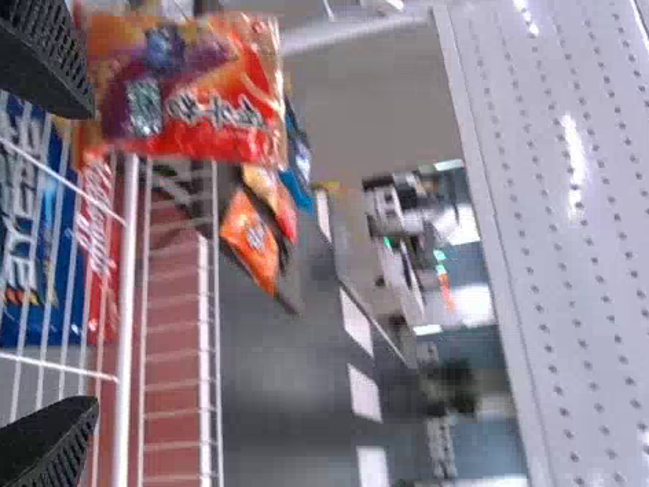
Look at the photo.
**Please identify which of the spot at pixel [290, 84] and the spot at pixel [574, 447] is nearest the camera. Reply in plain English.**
The spot at pixel [574, 447], it seems.

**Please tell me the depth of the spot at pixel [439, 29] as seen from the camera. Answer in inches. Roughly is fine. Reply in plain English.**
Maybe 21 inches.

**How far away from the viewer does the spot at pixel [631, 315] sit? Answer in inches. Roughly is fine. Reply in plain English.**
16 inches or so.

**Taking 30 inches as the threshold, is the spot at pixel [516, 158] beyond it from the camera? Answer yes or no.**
No

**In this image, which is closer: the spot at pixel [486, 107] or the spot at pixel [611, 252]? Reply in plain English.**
The spot at pixel [611, 252] is nearer the lens.

